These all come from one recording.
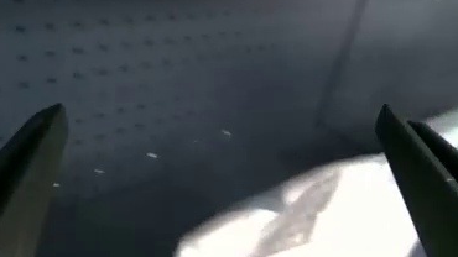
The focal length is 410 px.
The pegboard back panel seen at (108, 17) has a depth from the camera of 0.404 meters.
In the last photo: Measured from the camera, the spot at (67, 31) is 0.382 meters away.
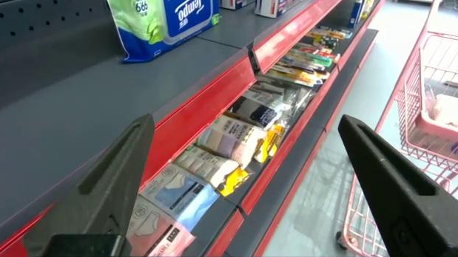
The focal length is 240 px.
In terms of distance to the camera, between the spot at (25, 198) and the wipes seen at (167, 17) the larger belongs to the wipes seen at (167, 17).
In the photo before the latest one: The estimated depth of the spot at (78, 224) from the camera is 0.432 meters.
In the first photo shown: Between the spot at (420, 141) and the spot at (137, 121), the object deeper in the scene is the spot at (137, 121).
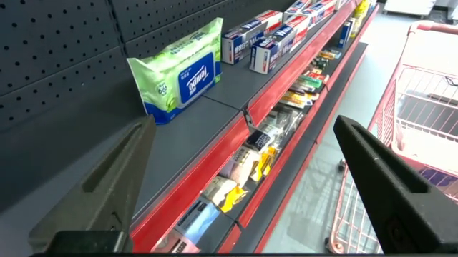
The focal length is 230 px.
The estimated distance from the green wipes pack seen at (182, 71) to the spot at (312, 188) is 1.206 meters.
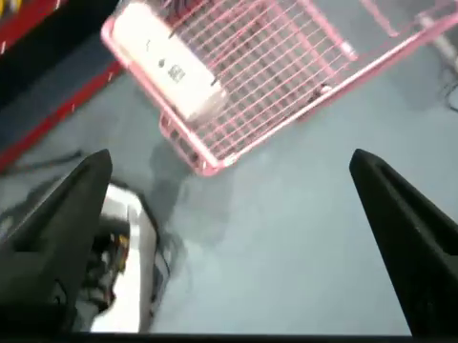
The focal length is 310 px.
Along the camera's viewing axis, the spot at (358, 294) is 1.239 meters out.
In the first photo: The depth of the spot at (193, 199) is 0.513 meters.
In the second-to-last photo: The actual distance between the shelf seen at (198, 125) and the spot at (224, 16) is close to 0.563 meters.
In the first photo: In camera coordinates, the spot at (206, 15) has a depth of 0.483 meters.
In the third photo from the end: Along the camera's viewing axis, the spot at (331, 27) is 1.382 meters out.
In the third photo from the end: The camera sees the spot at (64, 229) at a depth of 0.067 meters.
